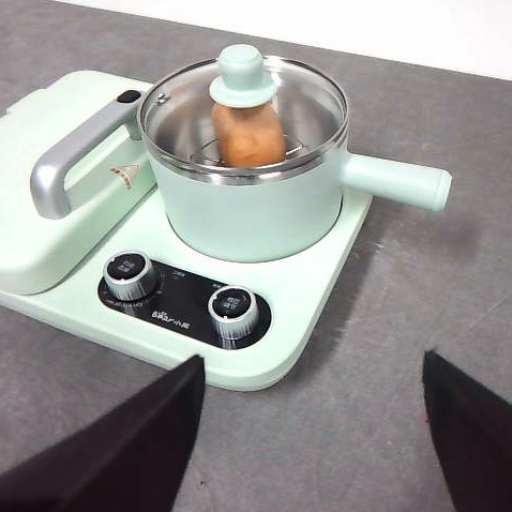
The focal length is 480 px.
The estimated depth of the orange-brown potato at column 249, row 133 from the camera is 36.2 cm.
Counting only the direction the gripper points, the small steamer at column 252, row 207 is ahead of the jaw tips by 22.2 cm.
Measured left/right from the fingertips, the small steamer at column 252, row 207 sits 4.3 cm left.
